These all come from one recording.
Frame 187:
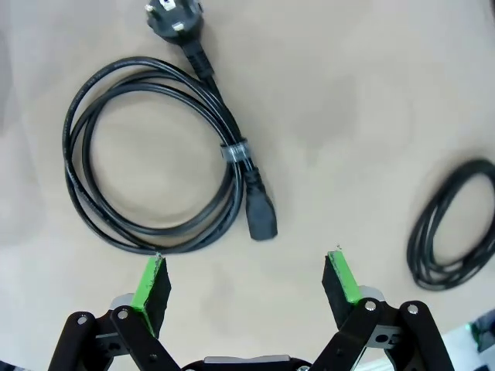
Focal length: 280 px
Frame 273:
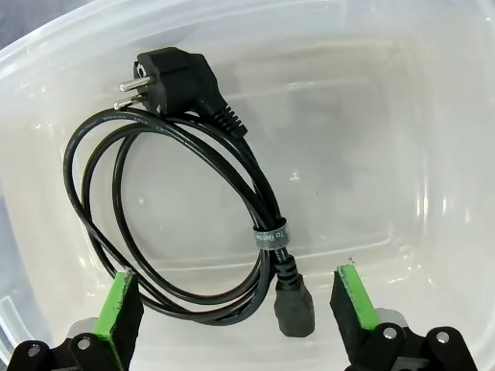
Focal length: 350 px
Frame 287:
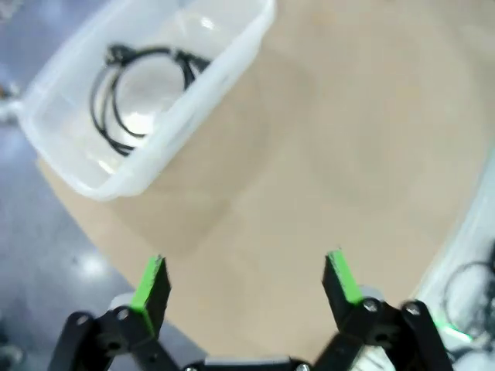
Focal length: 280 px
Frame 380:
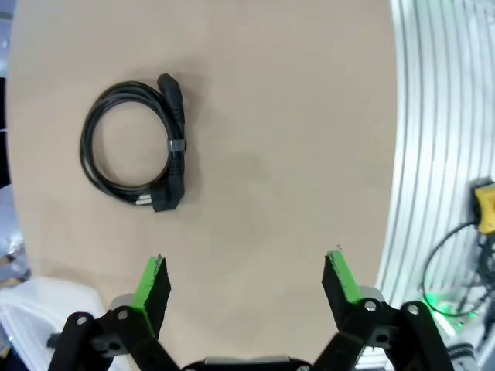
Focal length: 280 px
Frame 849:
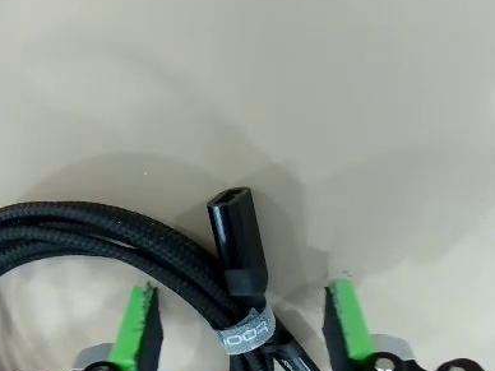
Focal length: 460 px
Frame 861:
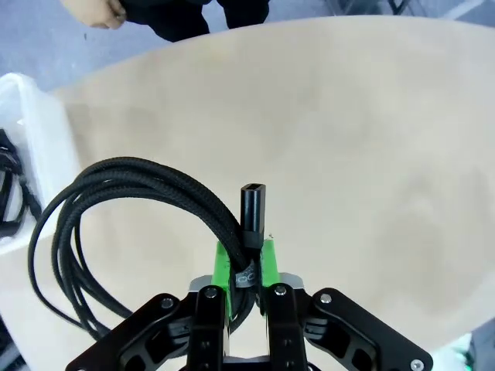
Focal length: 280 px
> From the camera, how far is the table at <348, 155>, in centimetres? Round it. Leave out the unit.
36
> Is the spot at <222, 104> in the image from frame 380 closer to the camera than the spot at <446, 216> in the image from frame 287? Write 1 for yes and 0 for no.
1
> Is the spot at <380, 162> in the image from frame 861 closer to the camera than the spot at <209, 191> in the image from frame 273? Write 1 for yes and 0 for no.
0
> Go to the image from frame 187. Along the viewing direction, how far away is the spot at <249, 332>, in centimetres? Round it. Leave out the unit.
28
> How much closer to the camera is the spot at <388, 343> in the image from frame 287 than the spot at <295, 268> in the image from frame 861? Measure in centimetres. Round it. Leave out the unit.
28
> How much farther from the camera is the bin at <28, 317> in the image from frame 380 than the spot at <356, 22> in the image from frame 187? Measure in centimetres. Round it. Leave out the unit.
20
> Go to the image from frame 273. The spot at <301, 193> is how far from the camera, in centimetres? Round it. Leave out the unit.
24
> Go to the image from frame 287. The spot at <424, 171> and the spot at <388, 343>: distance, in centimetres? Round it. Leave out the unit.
37
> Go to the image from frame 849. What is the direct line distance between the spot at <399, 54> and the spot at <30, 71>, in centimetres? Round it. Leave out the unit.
11
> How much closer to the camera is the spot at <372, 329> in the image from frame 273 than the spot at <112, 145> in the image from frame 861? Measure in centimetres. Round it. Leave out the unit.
26
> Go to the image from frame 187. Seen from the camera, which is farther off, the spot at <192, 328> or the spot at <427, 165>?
spot at <192, 328>
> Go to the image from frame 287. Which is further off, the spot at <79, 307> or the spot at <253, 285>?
spot at <79, 307>
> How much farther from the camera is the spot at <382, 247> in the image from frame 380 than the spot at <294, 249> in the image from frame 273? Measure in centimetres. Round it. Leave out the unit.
6
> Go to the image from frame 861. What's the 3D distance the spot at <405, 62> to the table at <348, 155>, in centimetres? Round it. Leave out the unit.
17
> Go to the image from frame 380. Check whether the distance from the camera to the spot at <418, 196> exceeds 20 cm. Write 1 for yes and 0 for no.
1
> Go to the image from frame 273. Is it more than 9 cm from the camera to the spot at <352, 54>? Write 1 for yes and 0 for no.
1
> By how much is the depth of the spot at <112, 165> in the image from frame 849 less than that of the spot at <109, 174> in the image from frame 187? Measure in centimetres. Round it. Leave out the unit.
7
